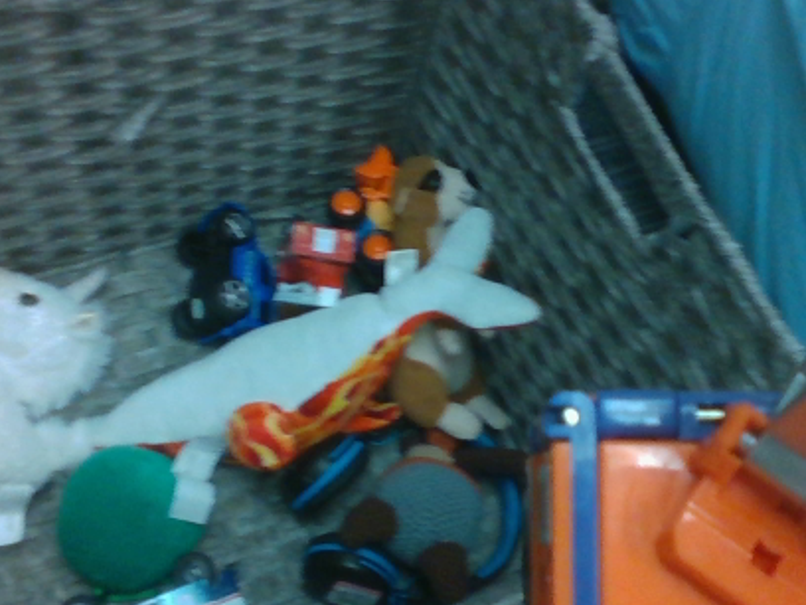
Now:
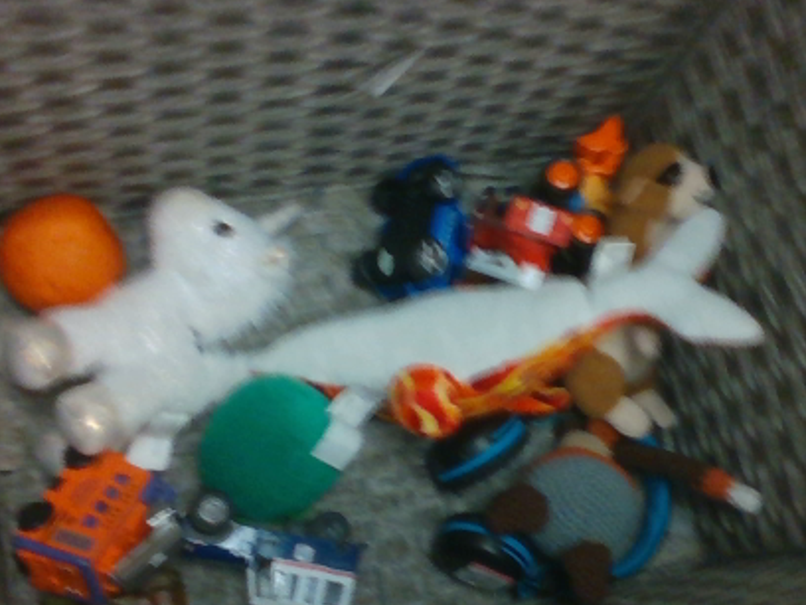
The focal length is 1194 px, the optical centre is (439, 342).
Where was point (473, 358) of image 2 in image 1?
[295, 387]
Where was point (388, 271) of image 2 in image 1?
[199, 316]
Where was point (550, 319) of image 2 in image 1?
[354, 334]
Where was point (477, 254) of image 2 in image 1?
[281, 287]
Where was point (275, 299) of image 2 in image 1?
[95, 360]
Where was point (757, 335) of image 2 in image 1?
[537, 312]
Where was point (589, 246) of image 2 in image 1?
[381, 262]
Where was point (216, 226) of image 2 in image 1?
[20, 297]
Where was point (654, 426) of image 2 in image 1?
[488, 427]
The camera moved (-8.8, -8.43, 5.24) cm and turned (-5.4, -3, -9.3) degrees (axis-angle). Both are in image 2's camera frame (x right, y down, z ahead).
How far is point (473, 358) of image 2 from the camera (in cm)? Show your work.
In image 1: (295, 387)
Lens distortion: small
Without the rotation = (295, 387) rotated by (5.4, 3, 9.3) degrees = (361, 256)
Shift in x = 361 − 473 = -112 px
Pixels from centre = 361 − 439 = -78 px
Depth = (focal length × move right − pixels from centre × move ahead) / shift = (1194 × (-8.8) − (-78) × 5.24) / (-112) = (-10507.2 − (-408.72)) / (-112) = -10098.48 / (-112) = 90.2 cm
